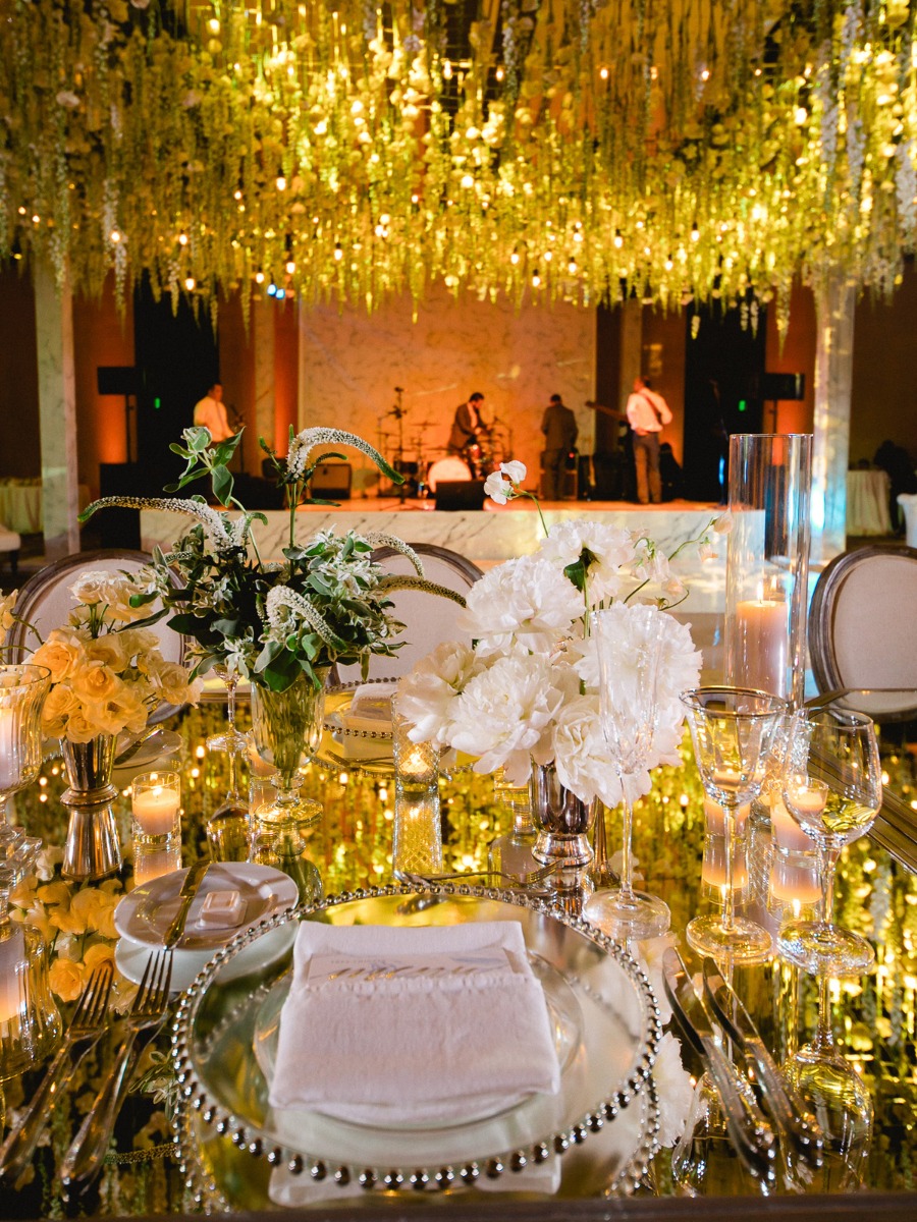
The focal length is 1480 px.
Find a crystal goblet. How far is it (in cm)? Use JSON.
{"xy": [730, 787], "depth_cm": 120.2}
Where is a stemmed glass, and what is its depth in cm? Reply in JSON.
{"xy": [629, 753], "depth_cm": 117.6}
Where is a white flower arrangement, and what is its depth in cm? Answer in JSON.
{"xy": [552, 655], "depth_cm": 124.1}
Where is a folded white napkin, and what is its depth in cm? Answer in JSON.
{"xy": [412, 1024], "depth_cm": 97.7}
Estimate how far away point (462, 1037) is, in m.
0.968
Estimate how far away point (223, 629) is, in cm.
132.7
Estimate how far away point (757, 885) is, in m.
1.311
